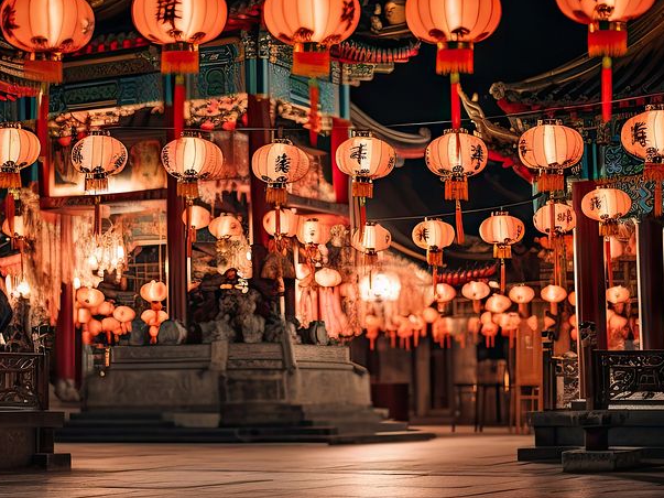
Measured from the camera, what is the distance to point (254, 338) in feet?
67.0

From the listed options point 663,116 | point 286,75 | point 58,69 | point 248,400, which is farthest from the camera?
point 286,75

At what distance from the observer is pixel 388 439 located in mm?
19190

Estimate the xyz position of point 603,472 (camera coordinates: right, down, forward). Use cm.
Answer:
(216, 177, 1069)

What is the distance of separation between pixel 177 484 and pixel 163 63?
160 inches

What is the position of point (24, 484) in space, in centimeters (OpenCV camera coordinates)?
(-218, 167, 946)

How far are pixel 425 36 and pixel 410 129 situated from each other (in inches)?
695

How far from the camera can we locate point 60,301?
2559cm

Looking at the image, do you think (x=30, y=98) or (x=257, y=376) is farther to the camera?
(x=30, y=98)

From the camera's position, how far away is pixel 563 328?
24.9m

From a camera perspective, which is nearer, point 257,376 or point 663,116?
point 663,116

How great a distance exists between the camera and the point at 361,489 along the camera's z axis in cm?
878

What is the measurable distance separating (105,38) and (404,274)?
8.25 meters

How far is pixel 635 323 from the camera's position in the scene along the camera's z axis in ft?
84.1

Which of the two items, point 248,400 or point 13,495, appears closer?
point 13,495

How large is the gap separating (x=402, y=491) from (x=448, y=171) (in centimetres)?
849

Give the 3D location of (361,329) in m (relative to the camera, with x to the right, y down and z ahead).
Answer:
(0.58, 1.59, 26.32)

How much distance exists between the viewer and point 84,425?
2012 centimetres

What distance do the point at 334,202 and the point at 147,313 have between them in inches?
167

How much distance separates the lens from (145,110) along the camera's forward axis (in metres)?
25.8

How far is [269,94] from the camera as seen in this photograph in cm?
2343

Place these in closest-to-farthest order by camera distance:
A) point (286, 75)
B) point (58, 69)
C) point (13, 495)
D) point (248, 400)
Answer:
point (13, 495)
point (58, 69)
point (248, 400)
point (286, 75)

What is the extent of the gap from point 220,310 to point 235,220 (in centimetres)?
398
